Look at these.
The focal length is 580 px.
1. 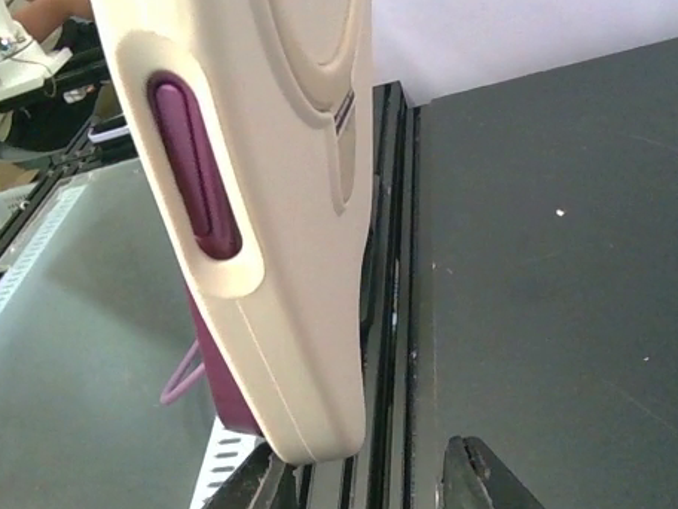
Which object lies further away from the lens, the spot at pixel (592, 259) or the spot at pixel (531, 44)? The spot at pixel (531, 44)
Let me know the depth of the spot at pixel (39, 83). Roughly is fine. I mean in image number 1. Approx. 1.25 m
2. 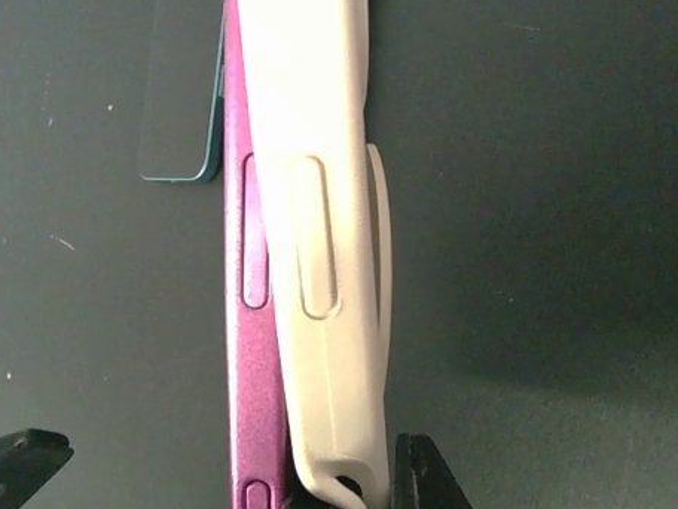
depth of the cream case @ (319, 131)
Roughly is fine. Approx. 0.06 m
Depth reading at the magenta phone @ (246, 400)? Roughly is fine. Approx. 0.08 m
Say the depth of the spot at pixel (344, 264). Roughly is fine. Approx. 0.06 m
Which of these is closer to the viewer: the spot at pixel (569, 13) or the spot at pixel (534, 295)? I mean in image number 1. The spot at pixel (534, 295)
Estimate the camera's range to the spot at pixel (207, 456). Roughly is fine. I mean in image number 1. Approx. 0.43 m
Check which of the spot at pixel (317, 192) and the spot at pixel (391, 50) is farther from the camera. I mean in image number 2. The spot at pixel (391, 50)
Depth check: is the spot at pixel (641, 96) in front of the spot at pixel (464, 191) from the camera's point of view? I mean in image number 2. Yes
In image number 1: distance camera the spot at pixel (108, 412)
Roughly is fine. Approx. 0.49 m
